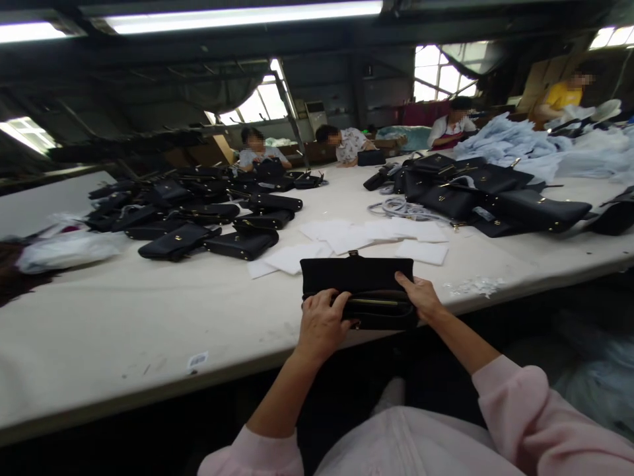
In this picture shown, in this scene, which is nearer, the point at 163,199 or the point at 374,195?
the point at 374,195

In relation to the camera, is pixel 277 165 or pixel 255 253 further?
pixel 277 165

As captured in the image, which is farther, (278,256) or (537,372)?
(278,256)

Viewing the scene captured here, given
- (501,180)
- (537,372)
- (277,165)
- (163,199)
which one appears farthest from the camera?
(277,165)

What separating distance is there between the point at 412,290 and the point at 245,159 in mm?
2179

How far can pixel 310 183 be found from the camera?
139.5cm

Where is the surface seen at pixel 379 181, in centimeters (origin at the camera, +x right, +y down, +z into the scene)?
(36.1, -43.3, 113.1)

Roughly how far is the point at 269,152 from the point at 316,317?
82.70 inches

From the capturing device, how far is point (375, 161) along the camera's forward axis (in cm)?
163.4

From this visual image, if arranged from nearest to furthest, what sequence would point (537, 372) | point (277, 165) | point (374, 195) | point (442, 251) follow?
1. point (537, 372)
2. point (442, 251)
3. point (374, 195)
4. point (277, 165)

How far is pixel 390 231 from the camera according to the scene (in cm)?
74.2

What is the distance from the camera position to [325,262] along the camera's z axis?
0.44 meters

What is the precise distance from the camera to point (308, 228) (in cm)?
92.1

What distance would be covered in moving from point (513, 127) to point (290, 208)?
1.43 m

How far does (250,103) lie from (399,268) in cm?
696.3

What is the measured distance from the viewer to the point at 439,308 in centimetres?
32.6

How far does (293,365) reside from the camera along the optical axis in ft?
1.02

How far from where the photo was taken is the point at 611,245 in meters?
0.48

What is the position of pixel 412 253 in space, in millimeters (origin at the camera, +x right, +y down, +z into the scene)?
(309, 68, 623)

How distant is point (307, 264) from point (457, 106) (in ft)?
7.79

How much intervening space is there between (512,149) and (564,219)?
0.86 metres

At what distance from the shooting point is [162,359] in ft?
1.82

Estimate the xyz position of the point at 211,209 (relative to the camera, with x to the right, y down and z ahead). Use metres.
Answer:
(-0.545, -0.198, 1.217)
